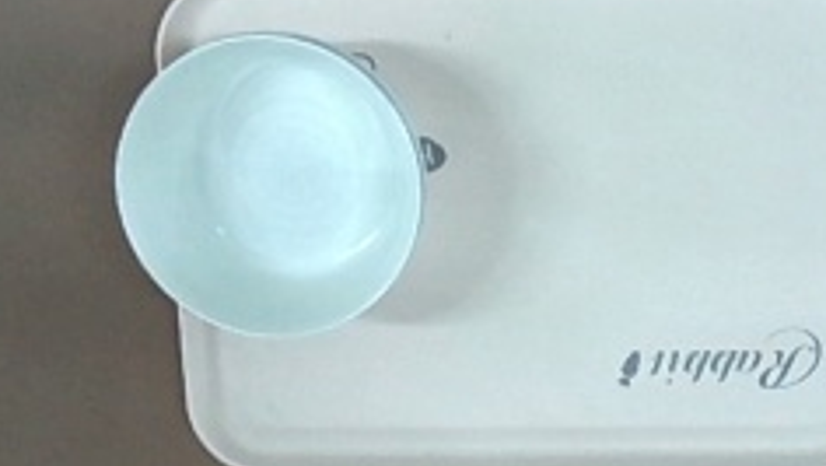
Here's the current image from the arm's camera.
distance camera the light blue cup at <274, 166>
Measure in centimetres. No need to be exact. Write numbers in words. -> Fifty-six centimetres
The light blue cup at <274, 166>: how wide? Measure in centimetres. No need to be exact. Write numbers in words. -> Twelve centimetres
